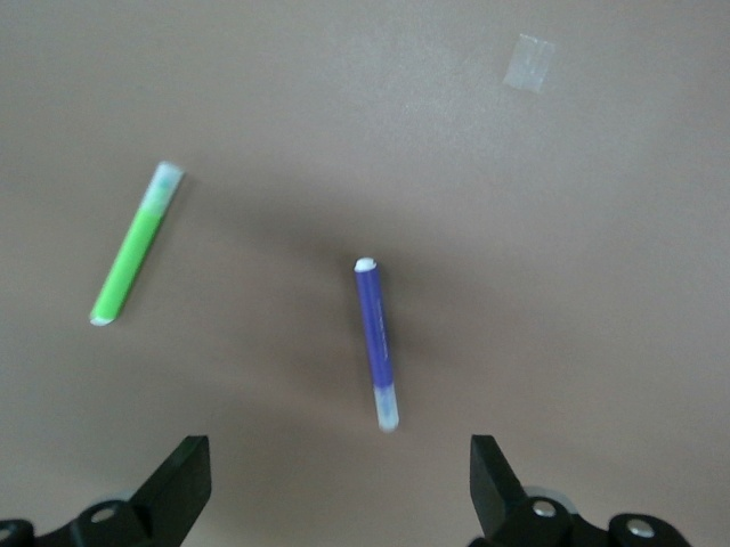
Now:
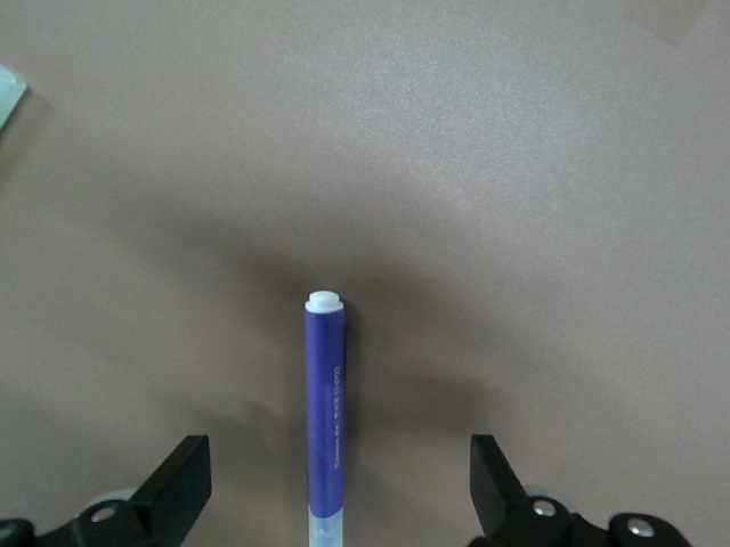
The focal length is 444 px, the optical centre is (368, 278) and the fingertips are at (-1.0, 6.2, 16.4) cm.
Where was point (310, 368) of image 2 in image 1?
[363, 307]
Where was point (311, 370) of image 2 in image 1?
[364, 308]
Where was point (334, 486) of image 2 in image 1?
[386, 369]
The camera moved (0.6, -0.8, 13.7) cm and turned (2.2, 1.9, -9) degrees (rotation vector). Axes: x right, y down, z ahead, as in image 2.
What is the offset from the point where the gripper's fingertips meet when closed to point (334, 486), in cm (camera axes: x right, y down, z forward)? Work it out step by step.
Same point in image 1: (386, 369)
Lens distortion: small
With the camera's turn undone = (386, 369) rotated by (-2.2, -1.9, 9) degrees = (355, 387)
Parallax in y = 387 − 486 = -99 px
Pixels from centre = 387 − 278 = 109 px
Depth = (focal length × move down − pixels from centre × move ahead) ÷ parallax = (444 × (-0.8) − 109 × 13.7) ÷ (-99) = (-355.2 − 1493.3) ÷ (-99) = -1848.5 ÷ (-99) = 18.7 cm
Right of the camera = (x − centre x) × depth ÷ focal length = (334 − 368) × 18.7 ÷ 444 = -1.4 cm
Down from the camera = (y − centre y) × depth ÷ focal length = (486 − 278) × 18.7 ÷ 444 = 8.8 cm
Offset = (right, down, depth) − fingertips = (-1.4, 8.8, 18.7) − (-1.0, 6.2, 16.4) = (-0.4, 2.6, 2.3) cm
Is that point where the fingertips would close? no
